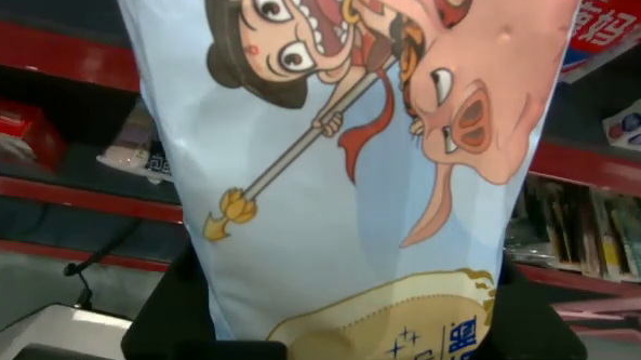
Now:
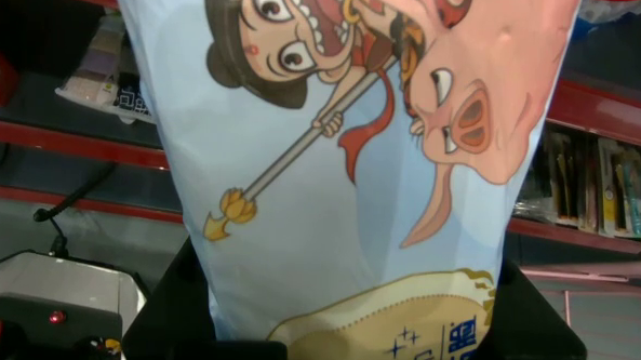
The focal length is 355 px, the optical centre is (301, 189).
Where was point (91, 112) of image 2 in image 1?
[124, 175]
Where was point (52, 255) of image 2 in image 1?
[77, 307]
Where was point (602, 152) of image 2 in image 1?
[595, 200]
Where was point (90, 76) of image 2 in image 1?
[126, 144]
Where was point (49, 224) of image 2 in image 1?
[77, 278]
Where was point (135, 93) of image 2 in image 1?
[163, 158]
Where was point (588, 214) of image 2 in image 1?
[590, 259]
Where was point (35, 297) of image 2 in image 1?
[59, 349]
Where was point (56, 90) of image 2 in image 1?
[97, 157]
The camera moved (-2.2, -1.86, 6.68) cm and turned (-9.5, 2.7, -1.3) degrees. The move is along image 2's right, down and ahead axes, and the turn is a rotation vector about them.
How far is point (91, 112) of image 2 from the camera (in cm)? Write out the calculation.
Match in image 1: (124, 175)
Lens distortion: small
With the camera's turn undone = (124, 175) rotated by (9.5, -2.7, 1.3) degrees = (99, 110)
Disparity in x = 99 − 91 = 8 px, too small to triangulate
Estimated depth ≈ 60.5 cm
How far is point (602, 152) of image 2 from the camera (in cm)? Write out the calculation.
Match in image 1: (595, 200)
Lens distortion: small
With the camera's turn undone = (595, 200) rotated by (9.5, -2.7, 1.3) degrees = (570, 148)
Disparity in x = 570 − 602 = -32 px
Pixels from centre = 570 − 301 = 269 px
Depth = (focal length × move right − pixels from centre × move ahead) / disparity = (355 × (-2.2) − 269 × 6.68) / (-32) = (-781 − 1796.92) / (-32) = -2577.92 / (-32) = 80.6 cm
